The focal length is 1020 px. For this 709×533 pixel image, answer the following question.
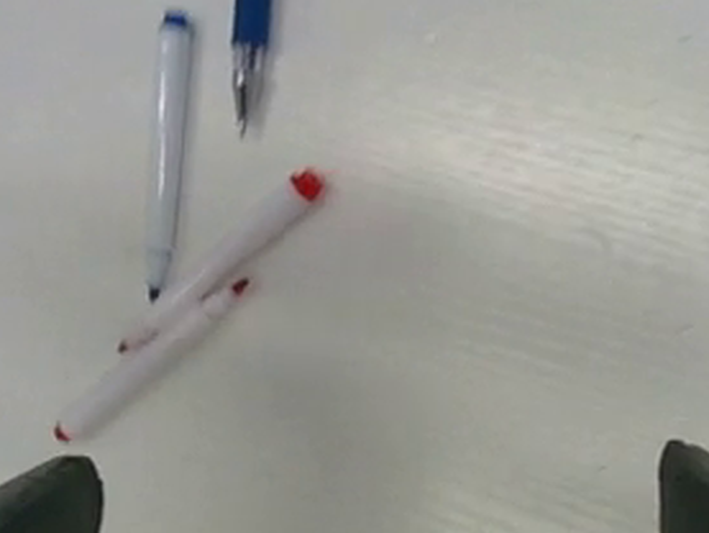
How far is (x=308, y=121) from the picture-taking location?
291 millimetres

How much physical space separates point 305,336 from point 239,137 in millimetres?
62

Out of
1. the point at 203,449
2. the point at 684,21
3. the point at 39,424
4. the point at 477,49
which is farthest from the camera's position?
the point at 39,424

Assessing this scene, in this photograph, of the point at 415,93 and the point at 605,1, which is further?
the point at 415,93

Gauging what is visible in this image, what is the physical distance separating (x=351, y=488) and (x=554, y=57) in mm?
128

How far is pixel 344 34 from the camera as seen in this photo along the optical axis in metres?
0.286

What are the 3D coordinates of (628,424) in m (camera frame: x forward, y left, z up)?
(0.246, -0.068, -0.039)

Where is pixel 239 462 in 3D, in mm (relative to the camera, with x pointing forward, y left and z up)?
(299, 34, -58)

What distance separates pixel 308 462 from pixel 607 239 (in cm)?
10.6

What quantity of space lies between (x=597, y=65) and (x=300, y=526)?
0.495ft

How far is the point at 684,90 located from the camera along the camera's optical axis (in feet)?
0.796

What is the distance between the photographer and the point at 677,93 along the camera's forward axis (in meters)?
0.243

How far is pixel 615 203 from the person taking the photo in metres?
0.250

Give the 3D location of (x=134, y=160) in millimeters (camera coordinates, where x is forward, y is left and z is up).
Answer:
(319, 67, 32)

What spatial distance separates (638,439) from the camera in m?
0.245

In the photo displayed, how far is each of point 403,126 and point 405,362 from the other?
64 millimetres

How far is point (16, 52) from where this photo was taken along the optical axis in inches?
13.47

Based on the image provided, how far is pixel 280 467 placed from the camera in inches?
11.54

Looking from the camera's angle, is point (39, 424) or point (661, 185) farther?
point (39, 424)

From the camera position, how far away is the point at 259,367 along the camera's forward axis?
297 millimetres

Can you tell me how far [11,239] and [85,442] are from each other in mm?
72

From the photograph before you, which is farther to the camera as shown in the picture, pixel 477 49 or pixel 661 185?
pixel 477 49

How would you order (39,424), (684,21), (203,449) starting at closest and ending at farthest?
(684,21)
(203,449)
(39,424)
